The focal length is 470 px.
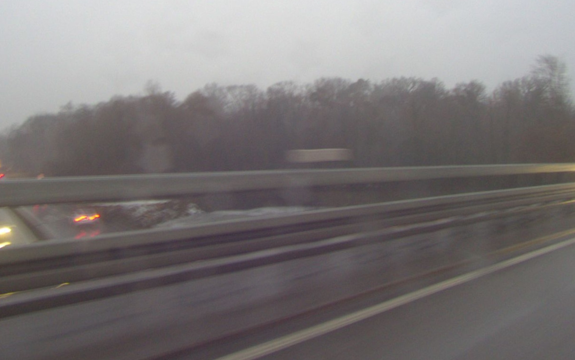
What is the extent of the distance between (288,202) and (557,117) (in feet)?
88.9

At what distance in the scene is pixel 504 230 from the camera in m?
9.05

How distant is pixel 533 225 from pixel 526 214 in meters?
0.81

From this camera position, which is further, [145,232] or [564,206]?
[145,232]

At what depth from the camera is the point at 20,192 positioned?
3.22m

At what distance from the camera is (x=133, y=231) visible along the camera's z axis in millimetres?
43035

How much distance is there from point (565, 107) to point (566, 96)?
0.60m

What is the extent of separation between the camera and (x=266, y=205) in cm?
647

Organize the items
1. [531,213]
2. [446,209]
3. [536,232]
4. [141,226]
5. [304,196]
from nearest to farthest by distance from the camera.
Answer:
1. [304,196]
2. [446,209]
3. [536,232]
4. [531,213]
5. [141,226]

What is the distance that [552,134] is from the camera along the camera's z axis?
75.4 ft

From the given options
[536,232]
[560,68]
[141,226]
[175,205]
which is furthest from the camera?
[141,226]

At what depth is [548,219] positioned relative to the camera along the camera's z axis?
412 inches

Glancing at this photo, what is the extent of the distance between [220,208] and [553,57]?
3095cm

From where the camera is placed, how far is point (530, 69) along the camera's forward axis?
3042 centimetres

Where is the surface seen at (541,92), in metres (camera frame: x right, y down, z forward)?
(15.68, -5.29, 30.85)

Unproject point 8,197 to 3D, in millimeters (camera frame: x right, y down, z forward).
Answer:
(-1975, 127, 3143)

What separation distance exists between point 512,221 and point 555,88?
24.1 meters

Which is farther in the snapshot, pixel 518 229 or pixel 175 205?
pixel 518 229

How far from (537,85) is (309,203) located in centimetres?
2932

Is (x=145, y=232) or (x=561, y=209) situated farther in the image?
(x=145, y=232)

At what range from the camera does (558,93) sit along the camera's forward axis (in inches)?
1106

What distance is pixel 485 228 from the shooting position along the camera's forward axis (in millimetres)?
8838

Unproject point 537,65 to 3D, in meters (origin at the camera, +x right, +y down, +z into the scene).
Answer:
(15.37, -6.90, 30.51)
